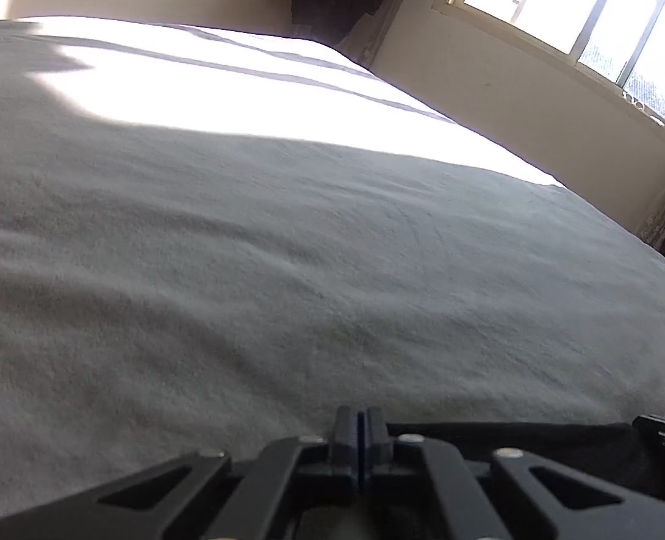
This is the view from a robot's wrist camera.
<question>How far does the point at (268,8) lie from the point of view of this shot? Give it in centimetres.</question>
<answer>183 centimetres.</answer>
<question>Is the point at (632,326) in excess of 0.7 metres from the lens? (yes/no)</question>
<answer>No.</answer>
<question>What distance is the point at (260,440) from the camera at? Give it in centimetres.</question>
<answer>Its depth is about 14 centimetres.</answer>
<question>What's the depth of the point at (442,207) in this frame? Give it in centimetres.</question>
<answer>It's 42 centimetres away.</answer>
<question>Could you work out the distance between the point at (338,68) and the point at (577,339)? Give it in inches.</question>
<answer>They're about 38 inches apart.</answer>
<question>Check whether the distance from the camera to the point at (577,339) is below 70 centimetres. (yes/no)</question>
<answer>Yes.</answer>
